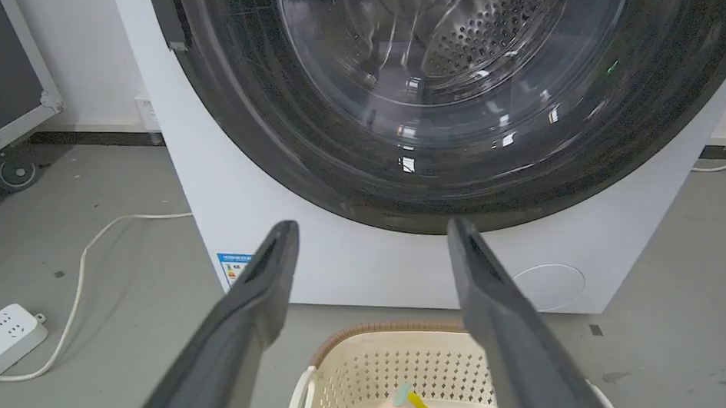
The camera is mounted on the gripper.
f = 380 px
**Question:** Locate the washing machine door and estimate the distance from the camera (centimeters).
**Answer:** (479, 87), 40.8cm

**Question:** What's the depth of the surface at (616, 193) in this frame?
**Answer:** 42.6cm

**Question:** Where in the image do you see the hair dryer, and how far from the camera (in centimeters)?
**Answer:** not in frame

